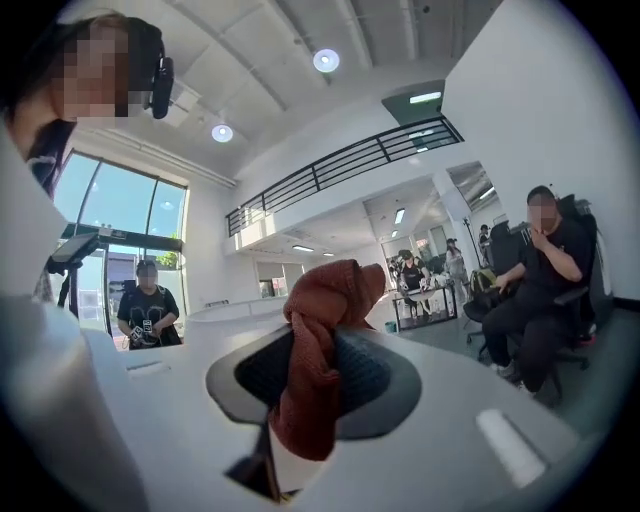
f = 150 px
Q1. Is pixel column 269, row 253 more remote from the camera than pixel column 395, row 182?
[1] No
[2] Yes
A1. 2

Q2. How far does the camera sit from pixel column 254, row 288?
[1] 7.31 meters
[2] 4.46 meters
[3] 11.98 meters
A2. 2

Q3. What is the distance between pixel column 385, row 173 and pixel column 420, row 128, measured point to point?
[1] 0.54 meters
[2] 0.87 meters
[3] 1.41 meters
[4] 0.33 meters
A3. 3

